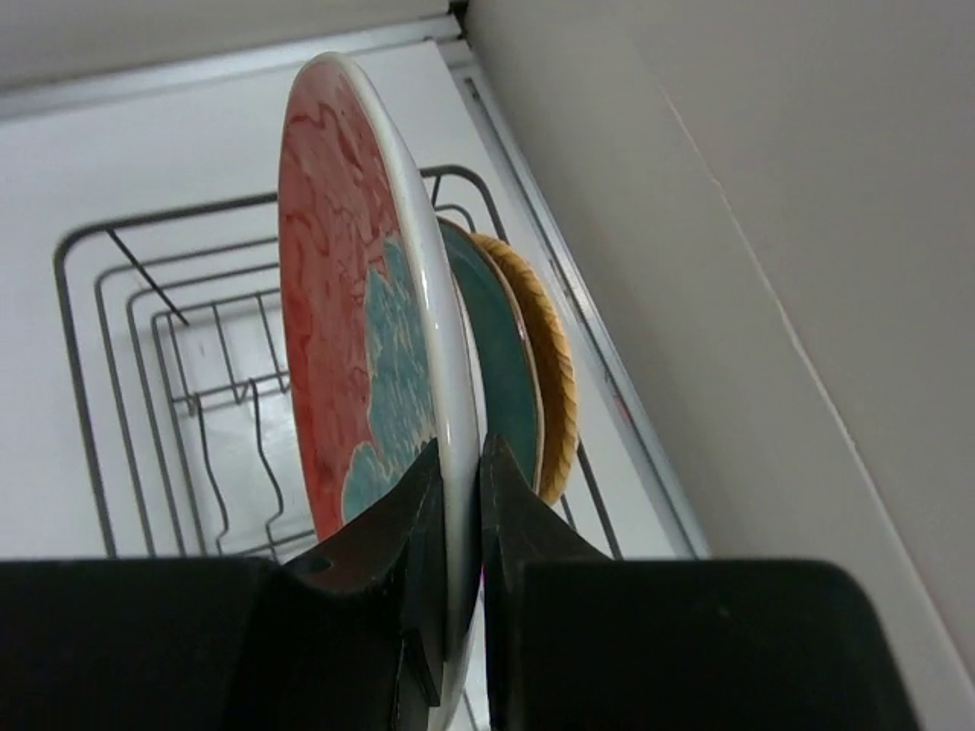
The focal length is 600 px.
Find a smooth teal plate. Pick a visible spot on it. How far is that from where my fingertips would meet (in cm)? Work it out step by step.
Where the fingertips would meet: at (469, 447), depth ≈ 14.9 cm
Smooth teal plate: at (506, 369), depth ≈ 26.7 cm
Ahead = object depth − fingertip depth = 26.7 − 14.9 = 11.8 cm
Right of the fingertips ≈ 1.2 cm
Down from the fingertips ≈ -1.9 cm
Distance = √(ahead² + right² + down²) = √(11.8² + 1.2² + (-1.9)²) = 12.0 cm
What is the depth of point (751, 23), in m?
0.322
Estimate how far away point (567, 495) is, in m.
0.469
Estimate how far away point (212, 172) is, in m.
0.464
